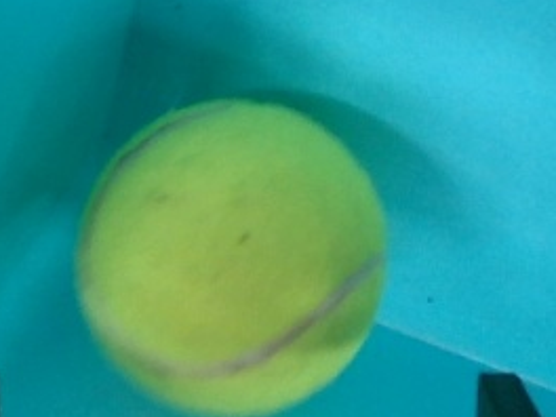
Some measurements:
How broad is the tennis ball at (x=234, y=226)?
6.6 cm

